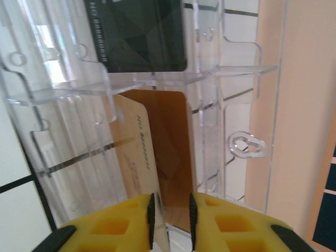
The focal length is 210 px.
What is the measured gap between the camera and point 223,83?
0.25m

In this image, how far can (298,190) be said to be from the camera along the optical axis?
0.35 metres

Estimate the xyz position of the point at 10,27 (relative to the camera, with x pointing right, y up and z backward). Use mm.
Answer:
(-76, 49, -100)

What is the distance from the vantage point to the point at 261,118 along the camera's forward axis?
1.134 feet

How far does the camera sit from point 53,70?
0.12m

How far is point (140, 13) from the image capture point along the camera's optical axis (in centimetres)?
8.5

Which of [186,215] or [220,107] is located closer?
[186,215]

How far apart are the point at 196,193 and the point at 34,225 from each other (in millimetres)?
109

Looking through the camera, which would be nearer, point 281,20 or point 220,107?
point 220,107

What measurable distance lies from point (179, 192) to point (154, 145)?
0.098 ft

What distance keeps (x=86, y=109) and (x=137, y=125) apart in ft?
0.17

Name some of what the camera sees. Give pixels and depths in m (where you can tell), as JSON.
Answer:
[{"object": "beige card", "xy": [133, 152], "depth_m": 0.112}, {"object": "clear card holder", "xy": [236, 104]}, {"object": "black card", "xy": [141, 32], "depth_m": 0.088}]

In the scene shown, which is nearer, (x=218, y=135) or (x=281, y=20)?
(x=218, y=135)

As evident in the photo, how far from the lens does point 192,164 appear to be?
101 millimetres

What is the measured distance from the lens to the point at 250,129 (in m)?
0.35

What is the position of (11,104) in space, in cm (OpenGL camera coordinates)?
(-8.1, 1.2, -10.6)

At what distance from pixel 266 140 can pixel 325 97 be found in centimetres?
10.8

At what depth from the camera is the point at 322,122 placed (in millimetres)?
296
